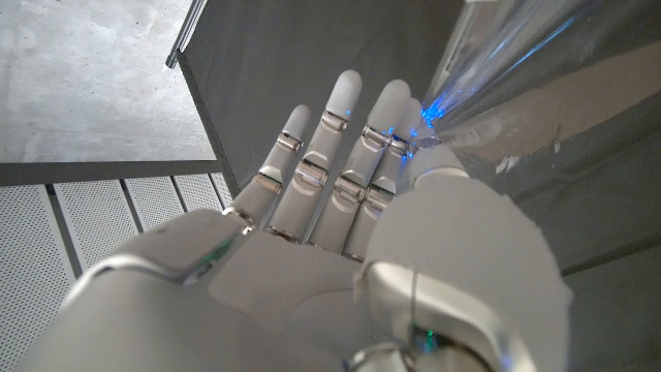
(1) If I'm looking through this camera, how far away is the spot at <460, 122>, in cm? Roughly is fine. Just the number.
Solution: 29
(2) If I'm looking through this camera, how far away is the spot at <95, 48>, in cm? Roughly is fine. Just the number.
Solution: 59
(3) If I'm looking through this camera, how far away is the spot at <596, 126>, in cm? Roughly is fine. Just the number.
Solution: 23
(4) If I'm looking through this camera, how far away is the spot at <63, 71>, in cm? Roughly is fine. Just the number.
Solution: 59
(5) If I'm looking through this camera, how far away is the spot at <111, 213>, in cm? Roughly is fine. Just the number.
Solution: 87
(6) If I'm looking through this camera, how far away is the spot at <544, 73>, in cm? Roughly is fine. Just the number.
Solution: 25
